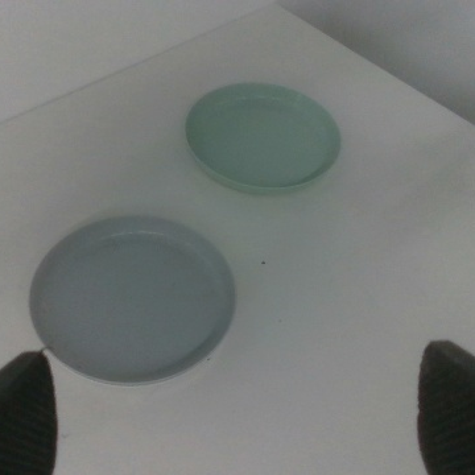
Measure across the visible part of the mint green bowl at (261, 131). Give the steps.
Physical size ≈ 17.9 cm
Opposite edges: (186, 138), (339, 138)
Size in pixels = 339 − 186 = 153 px
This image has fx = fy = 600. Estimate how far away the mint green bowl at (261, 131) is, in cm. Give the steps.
Depth = focal length × physical size ÷ size in pixels = 600 × 17.9 ÷ 153 = 70.2 cm
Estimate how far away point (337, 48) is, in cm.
83.5
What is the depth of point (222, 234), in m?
0.62
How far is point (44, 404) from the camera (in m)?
0.11
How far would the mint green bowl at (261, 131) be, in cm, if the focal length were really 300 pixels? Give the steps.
Depth = focal length × physical size ÷ size in pixels = 300 × 17.9 ÷ 153 = 35.1 cm
